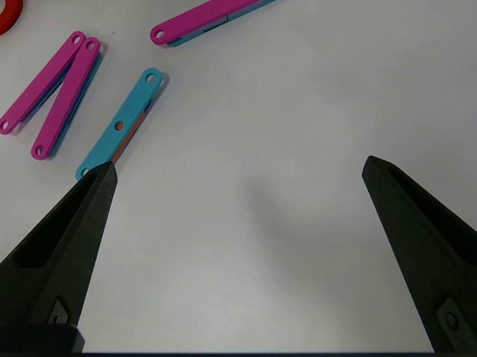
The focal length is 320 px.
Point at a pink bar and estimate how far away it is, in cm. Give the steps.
Location: (63, 57)
Edges: (0, 133), (83, 33)
Apparent span = √((83 − 0)² + (133 − 33)²) = 130 px
Physical span ≈ 12.9 cm
Distance from the camera = focal length × physical span / apparent span = 320 × 12.9 / 130 = 31.8 cm
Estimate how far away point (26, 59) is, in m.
0.349
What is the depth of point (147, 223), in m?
0.263
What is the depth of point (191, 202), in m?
0.256
